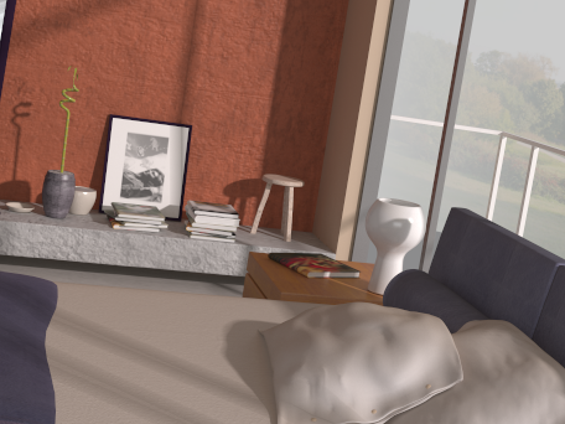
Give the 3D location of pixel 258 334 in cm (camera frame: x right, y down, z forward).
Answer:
(-7, 36, 326)

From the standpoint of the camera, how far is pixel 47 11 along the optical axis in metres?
6.16

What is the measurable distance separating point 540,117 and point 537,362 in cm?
2064

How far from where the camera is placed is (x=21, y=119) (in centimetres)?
624

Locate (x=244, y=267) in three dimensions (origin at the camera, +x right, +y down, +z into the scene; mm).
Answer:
(-201, 300, 6059)

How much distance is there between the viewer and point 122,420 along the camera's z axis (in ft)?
8.04

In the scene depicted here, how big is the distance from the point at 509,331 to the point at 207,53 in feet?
12.9

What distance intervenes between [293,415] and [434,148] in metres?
21.3

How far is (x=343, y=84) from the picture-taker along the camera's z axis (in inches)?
251

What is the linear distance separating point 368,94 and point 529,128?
1726 centimetres

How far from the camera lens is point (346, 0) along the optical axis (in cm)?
648

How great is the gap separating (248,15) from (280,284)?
110 inches

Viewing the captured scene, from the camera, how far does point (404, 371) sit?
2605mm

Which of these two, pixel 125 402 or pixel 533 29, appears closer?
pixel 125 402

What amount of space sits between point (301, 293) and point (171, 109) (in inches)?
109

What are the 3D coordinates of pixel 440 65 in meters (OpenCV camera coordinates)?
(3.39, -3.16, 23.39)

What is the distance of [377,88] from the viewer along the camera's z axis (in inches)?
237

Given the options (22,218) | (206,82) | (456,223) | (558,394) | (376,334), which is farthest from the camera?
(206,82)

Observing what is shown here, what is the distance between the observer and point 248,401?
2.68m

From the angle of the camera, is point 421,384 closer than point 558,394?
No

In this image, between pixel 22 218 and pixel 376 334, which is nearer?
pixel 376 334

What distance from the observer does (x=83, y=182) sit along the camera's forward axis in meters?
6.38

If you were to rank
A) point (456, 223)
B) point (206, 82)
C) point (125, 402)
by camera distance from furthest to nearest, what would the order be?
point (206, 82) → point (456, 223) → point (125, 402)
